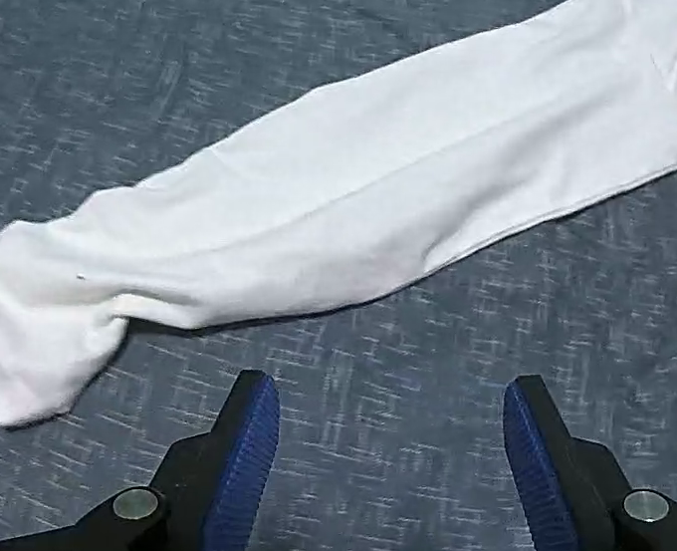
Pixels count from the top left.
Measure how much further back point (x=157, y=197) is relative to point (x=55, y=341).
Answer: 2.0 in.
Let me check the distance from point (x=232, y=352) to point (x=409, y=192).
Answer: 4.8 in.
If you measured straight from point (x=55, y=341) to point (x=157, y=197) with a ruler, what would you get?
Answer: 3.7 in.
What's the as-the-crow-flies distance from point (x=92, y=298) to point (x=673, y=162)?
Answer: 14.7 in.
